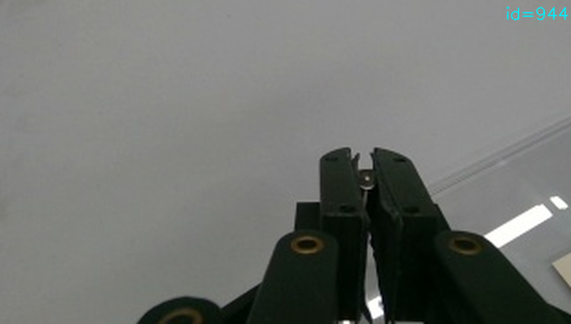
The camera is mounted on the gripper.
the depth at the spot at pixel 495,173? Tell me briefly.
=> 16.6 centimetres or so.
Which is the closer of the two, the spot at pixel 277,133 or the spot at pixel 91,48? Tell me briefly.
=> Going with the spot at pixel 277,133.
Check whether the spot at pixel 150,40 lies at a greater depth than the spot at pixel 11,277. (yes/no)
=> yes
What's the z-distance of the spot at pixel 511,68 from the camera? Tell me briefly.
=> Roughly 19.8 centimetres from the viewpoint.
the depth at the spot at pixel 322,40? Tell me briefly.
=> About 22.3 centimetres from the camera.
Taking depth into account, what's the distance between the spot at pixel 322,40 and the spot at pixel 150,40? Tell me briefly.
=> Around 10.0 centimetres, point to point.
